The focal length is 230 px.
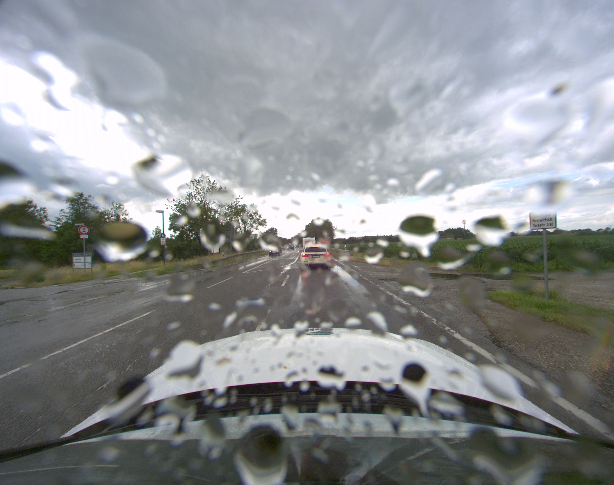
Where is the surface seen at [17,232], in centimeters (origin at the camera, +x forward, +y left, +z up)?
(4076, 5210, 142)

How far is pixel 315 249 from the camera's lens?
1325 centimetres

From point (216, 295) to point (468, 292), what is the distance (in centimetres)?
787

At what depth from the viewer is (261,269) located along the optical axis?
1493cm

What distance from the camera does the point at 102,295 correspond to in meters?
8.52

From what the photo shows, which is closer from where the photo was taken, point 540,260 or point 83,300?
point 83,300

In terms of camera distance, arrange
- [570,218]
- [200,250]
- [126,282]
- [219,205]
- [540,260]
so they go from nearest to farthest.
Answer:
1. [570,218]
2. [126,282]
3. [540,260]
4. [219,205]
5. [200,250]

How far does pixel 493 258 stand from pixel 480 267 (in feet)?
3.91

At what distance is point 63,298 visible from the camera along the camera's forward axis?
8.54 metres

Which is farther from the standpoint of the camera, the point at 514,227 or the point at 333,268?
the point at 333,268

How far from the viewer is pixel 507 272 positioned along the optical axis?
1351cm

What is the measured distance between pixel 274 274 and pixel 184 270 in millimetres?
8908

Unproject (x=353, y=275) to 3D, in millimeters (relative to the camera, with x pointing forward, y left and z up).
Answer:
(10693, -1949, -1562)

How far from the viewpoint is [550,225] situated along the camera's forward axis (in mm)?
5335

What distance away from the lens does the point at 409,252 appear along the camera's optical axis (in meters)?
24.0

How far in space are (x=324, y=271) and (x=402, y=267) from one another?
6000 mm

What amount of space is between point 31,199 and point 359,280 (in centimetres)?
5603

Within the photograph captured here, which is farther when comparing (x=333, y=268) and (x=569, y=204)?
(x=333, y=268)

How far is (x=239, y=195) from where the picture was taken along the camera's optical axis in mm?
35487

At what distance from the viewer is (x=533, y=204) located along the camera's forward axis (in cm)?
577

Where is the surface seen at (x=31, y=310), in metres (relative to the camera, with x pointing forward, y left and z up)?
(6.73, 8.20, -2.00)

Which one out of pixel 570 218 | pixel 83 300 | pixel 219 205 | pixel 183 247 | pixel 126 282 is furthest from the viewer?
pixel 183 247

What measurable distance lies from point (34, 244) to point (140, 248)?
14.9 meters
